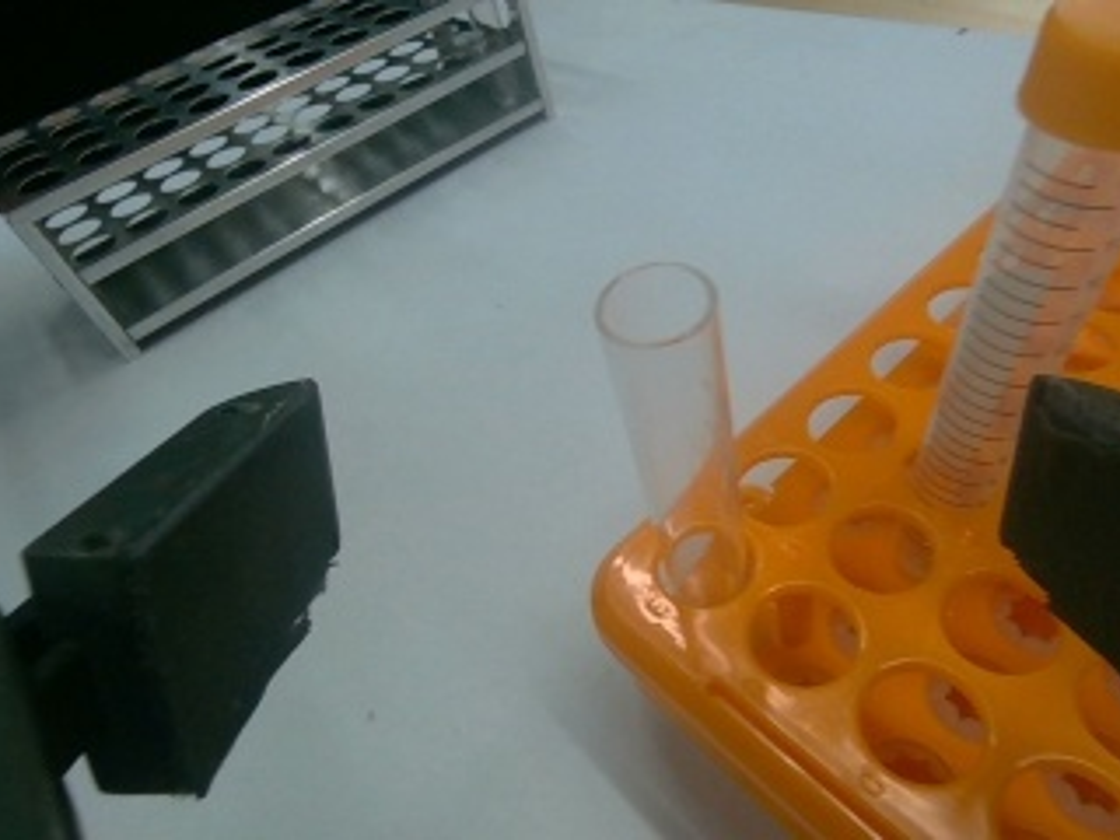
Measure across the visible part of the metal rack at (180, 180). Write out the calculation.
Actual span ≈ 24.0 cm
Edge pixels: (38, 258), (532, 43)
Span in pixels = √((532 − 38)² + (258 − 43)²) = 539 px
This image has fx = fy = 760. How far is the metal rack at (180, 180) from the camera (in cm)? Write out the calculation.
Depth = focal length × actual span ÷ span in pixels = 760 × 24.0 ÷ 539 = 33.8 cm
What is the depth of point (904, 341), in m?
0.17
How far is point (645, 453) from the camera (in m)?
0.11
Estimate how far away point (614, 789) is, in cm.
16.4
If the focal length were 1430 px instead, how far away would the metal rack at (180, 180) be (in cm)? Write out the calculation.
Depth = focal length × actual span ÷ span in pixels = 1430 × 24.0 ÷ 539 = 63.7 cm
